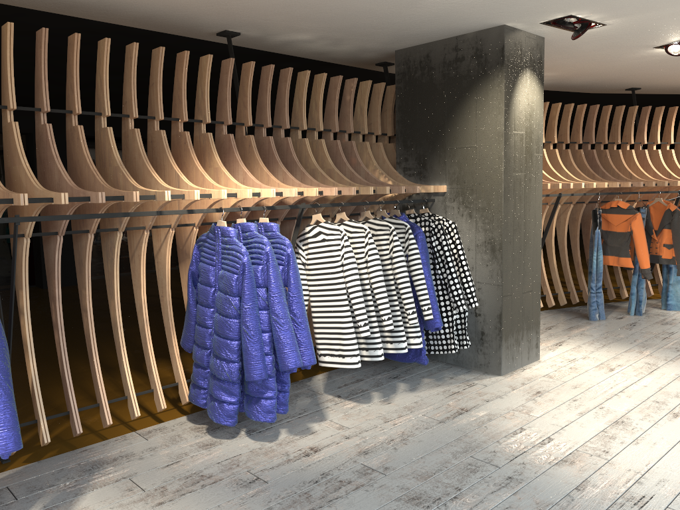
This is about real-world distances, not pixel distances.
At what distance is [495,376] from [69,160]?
3557 mm

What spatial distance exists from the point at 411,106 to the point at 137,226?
262 cm

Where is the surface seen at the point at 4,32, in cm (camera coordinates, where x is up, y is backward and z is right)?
(120, -334, -191)

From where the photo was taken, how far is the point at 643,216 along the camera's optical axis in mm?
6812

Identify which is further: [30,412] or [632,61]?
[632,61]

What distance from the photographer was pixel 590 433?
3.66 m

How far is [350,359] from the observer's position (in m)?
4.03

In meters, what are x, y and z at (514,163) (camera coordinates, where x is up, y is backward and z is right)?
(0.66, -4.73, 1.40)

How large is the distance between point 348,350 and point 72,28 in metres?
3.49

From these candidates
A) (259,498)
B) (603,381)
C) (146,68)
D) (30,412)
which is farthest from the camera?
(146,68)

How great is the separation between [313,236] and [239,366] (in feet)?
3.60

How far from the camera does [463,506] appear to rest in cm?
286

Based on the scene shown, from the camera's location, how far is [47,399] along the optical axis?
177 inches

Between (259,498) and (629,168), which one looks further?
(629,168)

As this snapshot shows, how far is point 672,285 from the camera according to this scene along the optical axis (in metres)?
7.10

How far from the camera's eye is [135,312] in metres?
7.64

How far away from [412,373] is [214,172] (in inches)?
90.2

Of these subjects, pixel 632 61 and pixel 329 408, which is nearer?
pixel 329 408

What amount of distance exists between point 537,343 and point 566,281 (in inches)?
95.9

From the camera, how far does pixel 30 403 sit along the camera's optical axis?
4409mm

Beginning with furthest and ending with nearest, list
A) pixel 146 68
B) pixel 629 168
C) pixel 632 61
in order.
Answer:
pixel 629 168 > pixel 146 68 > pixel 632 61

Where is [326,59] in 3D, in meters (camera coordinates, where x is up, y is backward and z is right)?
(1.78, -5.64, -0.13)

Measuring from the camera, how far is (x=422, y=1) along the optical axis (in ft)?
12.9
